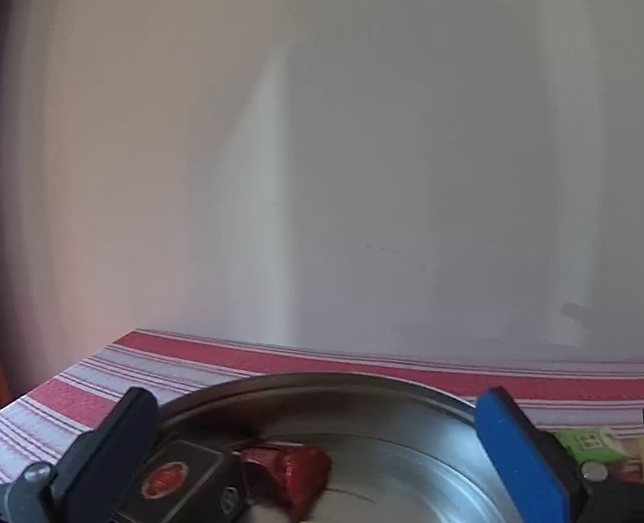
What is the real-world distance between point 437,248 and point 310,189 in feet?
0.578

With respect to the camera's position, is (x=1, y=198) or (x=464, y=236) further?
(x=1, y=198)

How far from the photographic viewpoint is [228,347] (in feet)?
1.717

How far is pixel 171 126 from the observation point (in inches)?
20.47

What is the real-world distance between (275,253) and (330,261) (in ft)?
0.251

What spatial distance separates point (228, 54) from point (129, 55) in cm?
19.2

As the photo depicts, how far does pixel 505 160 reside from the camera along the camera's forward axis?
1.327ft

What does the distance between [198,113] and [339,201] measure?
0.790 ft

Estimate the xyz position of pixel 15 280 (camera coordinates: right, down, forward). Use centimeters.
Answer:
(-75.6, 3.9, 73.6)

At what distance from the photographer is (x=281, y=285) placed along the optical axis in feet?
1.738

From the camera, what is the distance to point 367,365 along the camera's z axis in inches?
18.54

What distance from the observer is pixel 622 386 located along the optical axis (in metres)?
0.336

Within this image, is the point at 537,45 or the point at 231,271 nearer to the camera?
the point at 537,45

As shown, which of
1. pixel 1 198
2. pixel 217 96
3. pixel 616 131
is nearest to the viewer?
pixel 616 131

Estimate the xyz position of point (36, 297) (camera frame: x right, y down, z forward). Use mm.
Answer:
(-661, 77, 716)

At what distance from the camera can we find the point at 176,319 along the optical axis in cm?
59.2

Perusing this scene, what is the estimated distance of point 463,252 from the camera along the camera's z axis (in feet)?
1.458

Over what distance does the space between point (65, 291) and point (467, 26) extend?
0.837m

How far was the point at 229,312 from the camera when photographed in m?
0.561

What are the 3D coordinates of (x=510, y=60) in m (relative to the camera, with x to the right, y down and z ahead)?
(0.222, -0.239, 0.374)

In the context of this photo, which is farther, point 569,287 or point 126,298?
point 126,298

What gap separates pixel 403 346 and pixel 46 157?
74.4 centimetres

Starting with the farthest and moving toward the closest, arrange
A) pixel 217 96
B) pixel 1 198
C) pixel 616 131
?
pixel 1 198 > pixel 217 96 > pixel 616 131
